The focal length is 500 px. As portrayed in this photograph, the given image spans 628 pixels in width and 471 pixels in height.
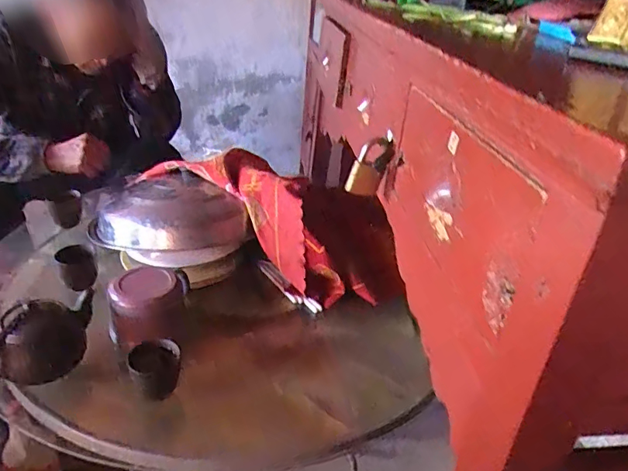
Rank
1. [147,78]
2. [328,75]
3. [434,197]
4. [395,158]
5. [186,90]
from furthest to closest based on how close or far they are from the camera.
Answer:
1. [186,90]
2. [147,78]
3. [328,75]
4. [395,158]
5. [434,197]

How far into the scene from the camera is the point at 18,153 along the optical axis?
115.0cm

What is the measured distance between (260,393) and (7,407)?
1.054 feet

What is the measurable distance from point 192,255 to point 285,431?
12.39 inches

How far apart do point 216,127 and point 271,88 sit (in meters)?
0.362

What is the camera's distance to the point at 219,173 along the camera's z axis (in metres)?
0.892

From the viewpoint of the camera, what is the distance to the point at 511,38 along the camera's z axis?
2.255 ft

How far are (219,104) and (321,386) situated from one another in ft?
5.965

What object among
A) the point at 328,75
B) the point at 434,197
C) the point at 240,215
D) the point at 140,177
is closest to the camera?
the point at 434,197

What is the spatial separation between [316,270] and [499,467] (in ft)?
1.596

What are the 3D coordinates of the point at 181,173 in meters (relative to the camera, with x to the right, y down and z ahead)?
(-0.243, -0.115, 0.915)

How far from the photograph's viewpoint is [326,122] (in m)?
1.191

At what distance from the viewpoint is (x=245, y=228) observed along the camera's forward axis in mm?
831

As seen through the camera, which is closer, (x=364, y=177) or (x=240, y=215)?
(x=364, y=177)

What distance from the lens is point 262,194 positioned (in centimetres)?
84.3

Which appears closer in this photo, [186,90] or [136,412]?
[136,412]

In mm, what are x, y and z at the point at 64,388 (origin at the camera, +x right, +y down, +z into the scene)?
(-319, 196, 637)

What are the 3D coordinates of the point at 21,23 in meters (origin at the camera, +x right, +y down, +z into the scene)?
(-0.739, -0.535, 1.256)

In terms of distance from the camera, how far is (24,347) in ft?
2.018

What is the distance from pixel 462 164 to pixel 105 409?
54.1 cm

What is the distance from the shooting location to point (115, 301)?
0.712 meters

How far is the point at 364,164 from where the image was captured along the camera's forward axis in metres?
0.620
